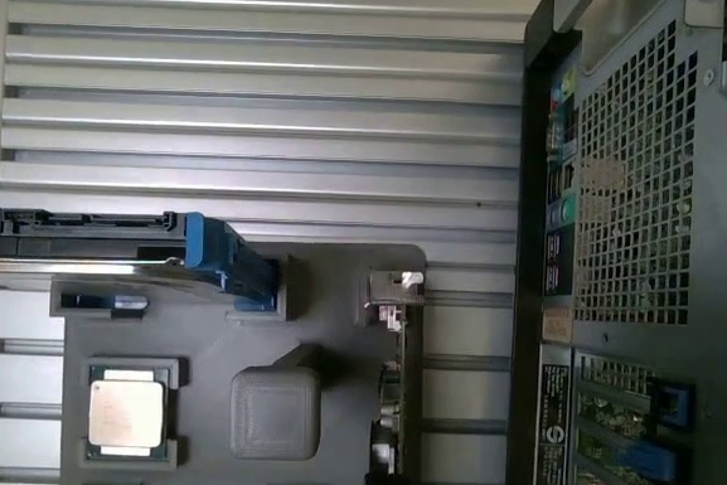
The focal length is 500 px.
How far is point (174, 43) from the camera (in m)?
0.311
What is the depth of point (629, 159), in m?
0.205
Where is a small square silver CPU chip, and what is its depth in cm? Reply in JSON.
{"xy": [125, 410], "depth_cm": 27.9}
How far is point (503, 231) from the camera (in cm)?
30.5
